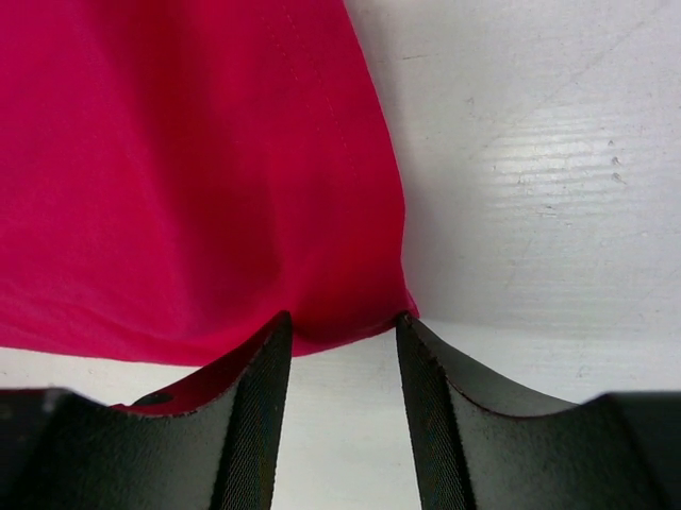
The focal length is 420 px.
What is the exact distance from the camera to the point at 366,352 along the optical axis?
0.545 feet

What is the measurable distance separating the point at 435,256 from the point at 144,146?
100 millimetres

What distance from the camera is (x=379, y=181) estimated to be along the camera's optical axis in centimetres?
12.8

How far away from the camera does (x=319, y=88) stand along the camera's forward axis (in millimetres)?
117

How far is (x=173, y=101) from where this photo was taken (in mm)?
124

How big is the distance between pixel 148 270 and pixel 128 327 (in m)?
0.032

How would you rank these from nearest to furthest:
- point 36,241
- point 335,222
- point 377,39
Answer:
point 377,39 → point 335,222 → point 36,241

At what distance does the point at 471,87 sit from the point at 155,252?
0.118m

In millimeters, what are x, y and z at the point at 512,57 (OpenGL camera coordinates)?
(43, 53, -108)

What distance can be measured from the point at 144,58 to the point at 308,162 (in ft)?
0.180

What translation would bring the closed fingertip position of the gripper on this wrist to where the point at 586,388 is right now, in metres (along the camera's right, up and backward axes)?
(0.091, -0.030, -0.007)

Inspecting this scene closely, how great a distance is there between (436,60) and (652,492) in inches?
4.24

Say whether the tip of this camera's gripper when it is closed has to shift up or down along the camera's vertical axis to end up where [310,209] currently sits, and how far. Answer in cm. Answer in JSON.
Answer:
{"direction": "up", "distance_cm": 3.4}

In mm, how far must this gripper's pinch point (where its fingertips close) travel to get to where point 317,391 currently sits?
52

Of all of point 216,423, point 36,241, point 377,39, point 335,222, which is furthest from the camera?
point 36,241

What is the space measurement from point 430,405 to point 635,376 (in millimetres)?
105

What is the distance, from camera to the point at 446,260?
0.462 feet

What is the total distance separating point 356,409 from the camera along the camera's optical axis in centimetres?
18.3

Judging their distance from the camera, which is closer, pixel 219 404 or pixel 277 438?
pixel 219 404

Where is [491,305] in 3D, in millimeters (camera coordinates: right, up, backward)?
(50, -15, -146)

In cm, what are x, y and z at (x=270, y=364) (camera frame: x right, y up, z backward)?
(-2.0, -2.6, -10.5)

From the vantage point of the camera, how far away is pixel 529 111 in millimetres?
114

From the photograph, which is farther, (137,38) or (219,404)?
(137,38)

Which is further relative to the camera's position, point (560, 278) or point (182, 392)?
point (560, 278)

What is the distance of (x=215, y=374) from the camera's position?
3.55 inches

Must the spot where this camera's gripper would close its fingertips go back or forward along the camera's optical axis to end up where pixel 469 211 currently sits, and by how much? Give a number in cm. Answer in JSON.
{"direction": "back", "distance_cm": 1.8}

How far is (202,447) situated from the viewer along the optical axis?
0.058m
